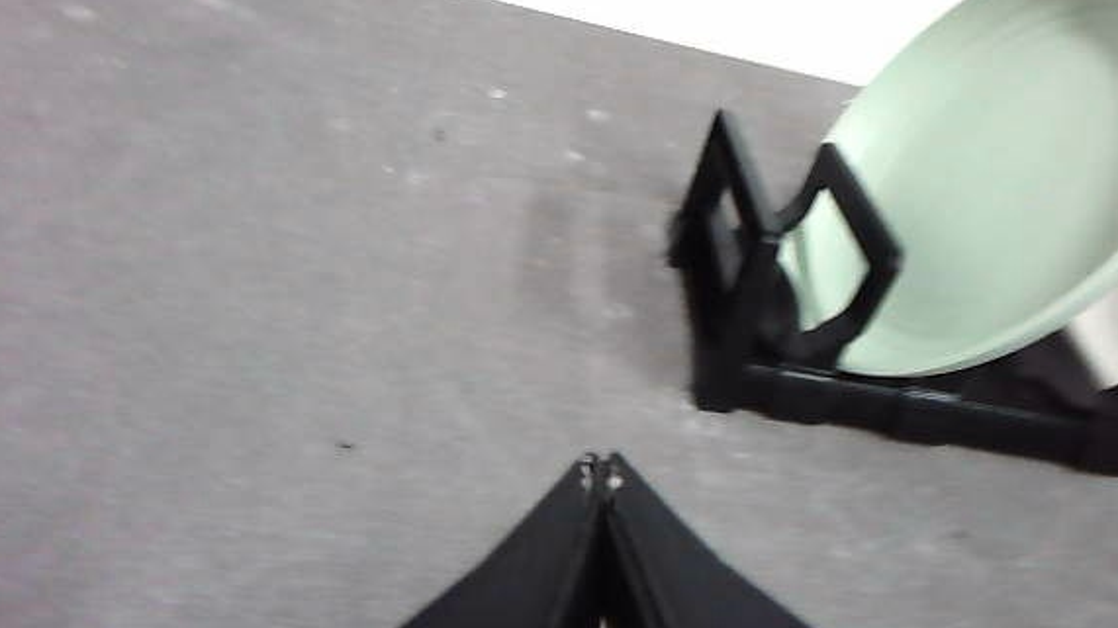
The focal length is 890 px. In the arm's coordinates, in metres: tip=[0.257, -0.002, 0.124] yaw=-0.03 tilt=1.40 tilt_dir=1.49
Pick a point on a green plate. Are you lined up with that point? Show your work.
Green plate: at (1017, 157)
Going straight down, the gripper lands: below the image
Error right in the image ≈ 0.173 m
Error up in the image ≈ 0.238 m
Image right, in the arm's axes = (cos(yaw), sin(yaw)) = (cos(-0.03), sin(-0.03)) = (1.000, -0.030)
Image up, in the arm's axes = (-sin(yaw), cos(yaw)) = (0.030, 1.000)
Move = error right × image right + error up × image up = 0.173 × (1.000, -0.030) + 0.238 × (0.030, 1.000) = (0.180, 0.233) m
Goal = tip + move = (0.257, -0.002) + (0.180, 0.233) = (0.437, 0.231) m
Distance to move = √(0.180² + 0.233²) = 0.294 m
Lined up (within 0.02 m)? 0.294 ≥ 0.02, so no
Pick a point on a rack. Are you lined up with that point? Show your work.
Rack: at (899, 392)
Going straight down, the gripper lands: below the image
Error right in the image ≈ 0.147 m
Error up in the image ≈ 0.184 m
Image right, in the arm's axes = (cos(yaw), sin(yaw)) = (cos(-0.03), sin(-0.03)) = (1.000, -0.030)
Image up, in the arm's axes = (-sin(yaw), cos(yaw)) = (0.030, 1.000)
Move = error right × image right + error up × image up = 0.147 × (1.000, -0.030) + 0.184 × (0.030, 1.000) = (0.153, 0.180) m
Goal = tip + move = (0.257, -0.002) + (0.153, 0.180) = (0.410, 0.178) m
Distance to move = √(0.153² + 0.180²) = 0.236 m
Lined up (within 0.02 m)? 0.236 ≥ 0.02, so no
